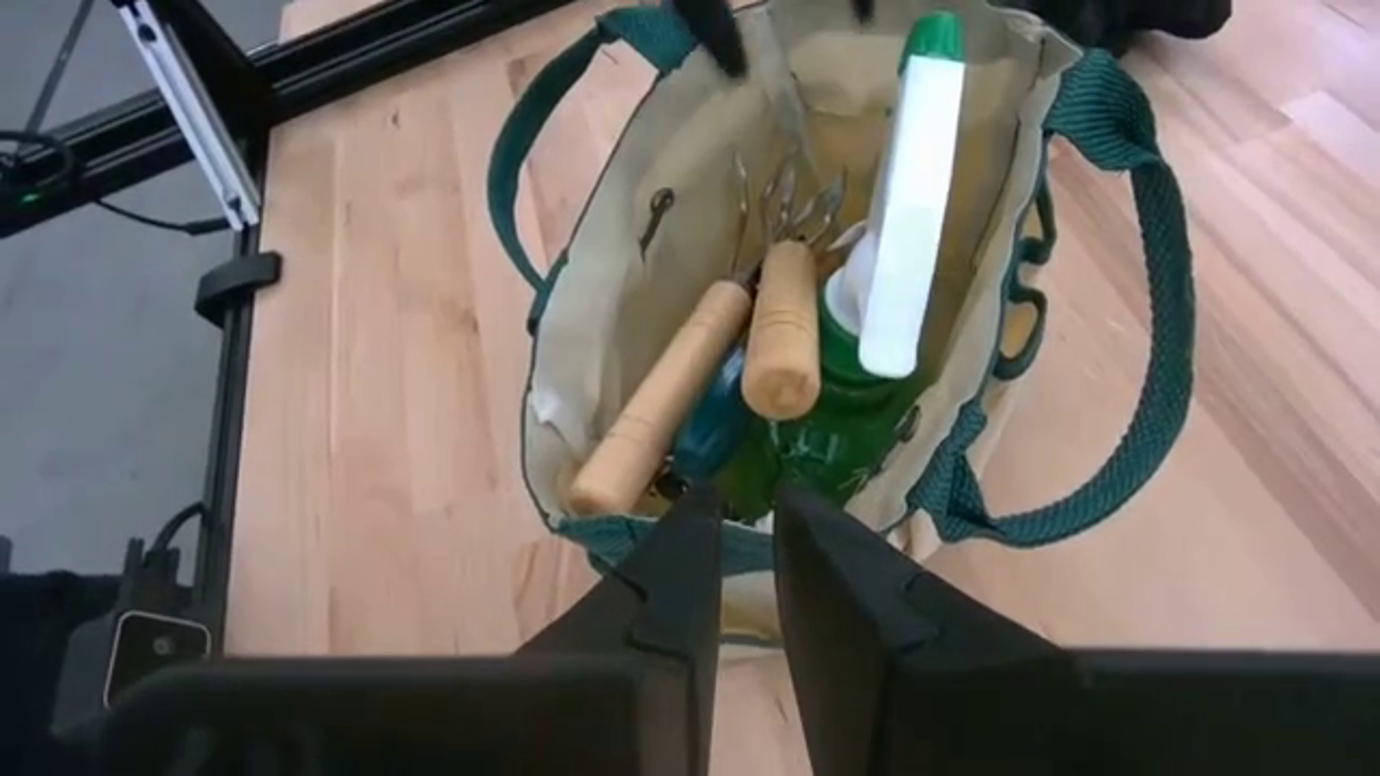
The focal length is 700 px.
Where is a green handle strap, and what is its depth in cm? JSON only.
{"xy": [1100, 117], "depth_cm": 17.4}
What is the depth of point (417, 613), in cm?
31.4
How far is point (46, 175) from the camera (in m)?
0.551
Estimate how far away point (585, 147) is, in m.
0.443
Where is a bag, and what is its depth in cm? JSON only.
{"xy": [1046, 89], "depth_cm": 18.3}
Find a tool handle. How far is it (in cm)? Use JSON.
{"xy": [615, 475], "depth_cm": 17.7}
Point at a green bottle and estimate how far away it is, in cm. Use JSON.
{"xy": [826, 449], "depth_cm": 21.6}
